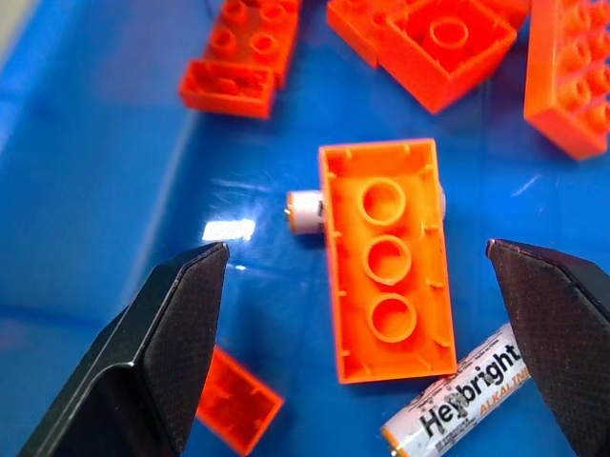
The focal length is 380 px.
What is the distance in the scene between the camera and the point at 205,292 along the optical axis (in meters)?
0.086

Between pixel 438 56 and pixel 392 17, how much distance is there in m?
0.021

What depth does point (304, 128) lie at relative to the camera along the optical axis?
5.54 inches

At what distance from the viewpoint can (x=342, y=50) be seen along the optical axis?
0.151 metres

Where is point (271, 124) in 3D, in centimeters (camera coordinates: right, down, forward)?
(-1.1, -3.9, 14.1)

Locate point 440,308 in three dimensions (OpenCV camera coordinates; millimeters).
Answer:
(38, 22, 101)

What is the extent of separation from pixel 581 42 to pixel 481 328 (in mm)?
101

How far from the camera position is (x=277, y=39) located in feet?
0.458

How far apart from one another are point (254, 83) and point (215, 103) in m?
0.016

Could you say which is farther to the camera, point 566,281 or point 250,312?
point 250,312

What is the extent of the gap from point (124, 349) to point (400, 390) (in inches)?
3.21

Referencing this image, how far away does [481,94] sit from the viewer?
0.144m

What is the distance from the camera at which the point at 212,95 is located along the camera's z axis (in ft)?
0.415

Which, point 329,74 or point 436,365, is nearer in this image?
point 436,365

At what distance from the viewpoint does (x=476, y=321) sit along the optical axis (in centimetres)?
11.6

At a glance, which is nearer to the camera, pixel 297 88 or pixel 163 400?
pixel 163 400

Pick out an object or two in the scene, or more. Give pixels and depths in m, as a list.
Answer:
- flat orange brick [386, 257]: 0.104 m

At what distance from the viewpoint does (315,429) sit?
0.106 meters
